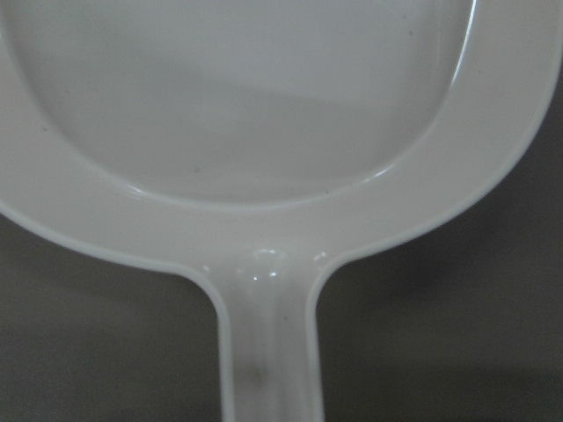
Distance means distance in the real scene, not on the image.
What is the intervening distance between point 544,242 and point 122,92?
0.202 meters

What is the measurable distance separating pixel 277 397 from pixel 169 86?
0.137 meters

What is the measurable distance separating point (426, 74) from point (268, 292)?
119 mm

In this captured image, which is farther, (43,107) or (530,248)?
(530,248)

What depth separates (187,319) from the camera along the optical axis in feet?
0.585

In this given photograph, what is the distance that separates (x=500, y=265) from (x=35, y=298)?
21.0cm

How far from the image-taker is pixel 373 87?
183 mm

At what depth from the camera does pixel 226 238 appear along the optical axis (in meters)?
0.174

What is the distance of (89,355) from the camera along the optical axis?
179 mm

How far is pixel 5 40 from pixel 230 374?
0.165 meters

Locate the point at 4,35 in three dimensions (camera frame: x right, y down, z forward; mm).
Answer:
(-109, -70, 160)

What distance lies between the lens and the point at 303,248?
6.76 inches

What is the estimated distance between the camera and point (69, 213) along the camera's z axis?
0.163 meters

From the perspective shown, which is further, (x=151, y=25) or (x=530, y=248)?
(x=530, y=248)

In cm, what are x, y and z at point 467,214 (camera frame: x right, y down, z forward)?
(8.5, 0.1, 18.8)

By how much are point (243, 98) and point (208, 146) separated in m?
0.026

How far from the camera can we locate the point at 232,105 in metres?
0.174

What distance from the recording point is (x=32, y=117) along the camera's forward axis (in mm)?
165

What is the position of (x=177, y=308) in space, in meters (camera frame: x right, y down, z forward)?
(-0.045, 0.041, 0.177)

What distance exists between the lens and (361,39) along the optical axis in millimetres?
178
